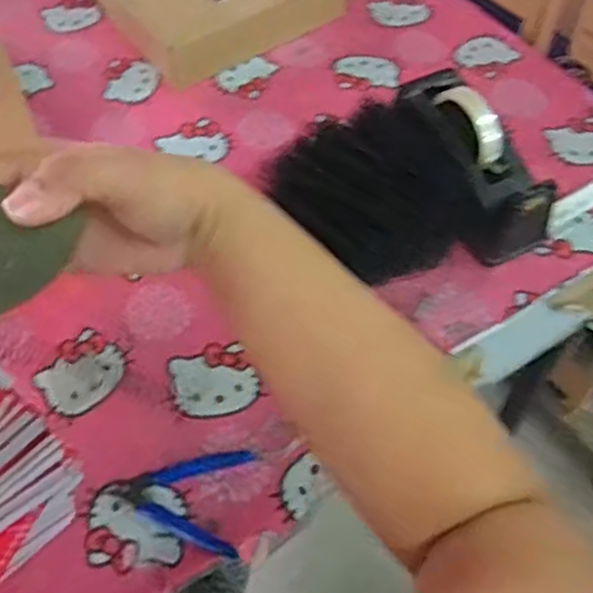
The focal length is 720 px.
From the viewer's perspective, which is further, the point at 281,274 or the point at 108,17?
the point at 108,17

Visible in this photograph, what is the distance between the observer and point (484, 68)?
0.887m

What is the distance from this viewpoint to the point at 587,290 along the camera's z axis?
2.345 ft

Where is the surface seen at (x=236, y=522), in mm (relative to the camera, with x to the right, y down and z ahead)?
(-50, 183, 614)

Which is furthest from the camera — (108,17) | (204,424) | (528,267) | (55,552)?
(108,17)

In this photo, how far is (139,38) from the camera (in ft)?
3.006

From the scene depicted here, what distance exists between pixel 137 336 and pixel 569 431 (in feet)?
2.868

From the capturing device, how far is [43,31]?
942 mm

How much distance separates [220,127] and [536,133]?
0.368 meters

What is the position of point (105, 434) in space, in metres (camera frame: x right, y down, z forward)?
(-0.170, 0.121, 0.653)

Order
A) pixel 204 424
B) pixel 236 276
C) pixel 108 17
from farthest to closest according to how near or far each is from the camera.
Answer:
pixel 108 17
pixel 204 424
pixel 236 276

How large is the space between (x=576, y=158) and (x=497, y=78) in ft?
0.469

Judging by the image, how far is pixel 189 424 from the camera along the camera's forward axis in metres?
0.659

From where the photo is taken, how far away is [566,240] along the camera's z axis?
75.7cm

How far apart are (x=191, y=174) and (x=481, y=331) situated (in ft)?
1.470

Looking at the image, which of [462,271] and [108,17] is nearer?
[462,271]

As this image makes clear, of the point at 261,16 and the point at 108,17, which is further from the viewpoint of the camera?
the point at 108,17

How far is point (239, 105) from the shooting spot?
2.855 ft

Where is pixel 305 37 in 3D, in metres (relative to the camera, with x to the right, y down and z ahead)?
(0.012, -0.345, 0.932)

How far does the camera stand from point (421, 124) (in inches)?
28.55

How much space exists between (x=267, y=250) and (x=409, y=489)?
138 millimetres

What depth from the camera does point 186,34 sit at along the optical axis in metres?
0.858

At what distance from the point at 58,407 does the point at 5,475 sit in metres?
0.172
